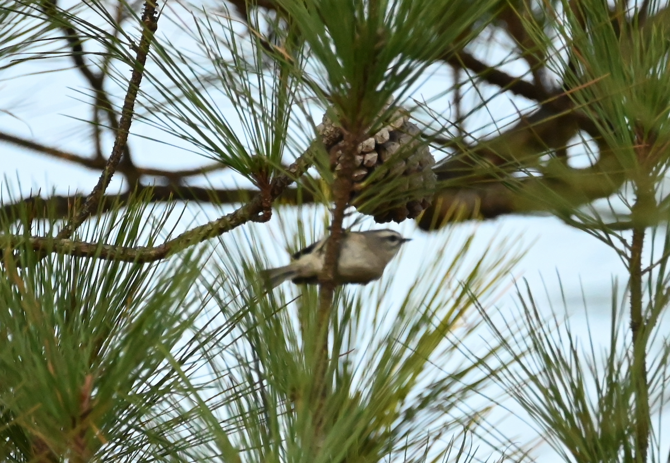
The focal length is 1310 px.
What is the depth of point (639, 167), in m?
0.781
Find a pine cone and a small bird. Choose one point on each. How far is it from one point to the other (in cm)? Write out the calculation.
Pine cone: pixel (388, 170), depth ≈ 87.0 cm
Small bird: pixel (350, 261), depth ≈ 83.9 cm
Offset in the image plane ≈ 6.5 cm
Depth offset = 87.0 − 83.9 = 3.1 cm
Total distance = √(offset in the image plane² + depth offset²) = √(6.5² + 3.1²) = 7.2 cm
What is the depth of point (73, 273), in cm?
81.3
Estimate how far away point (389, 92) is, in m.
0.727
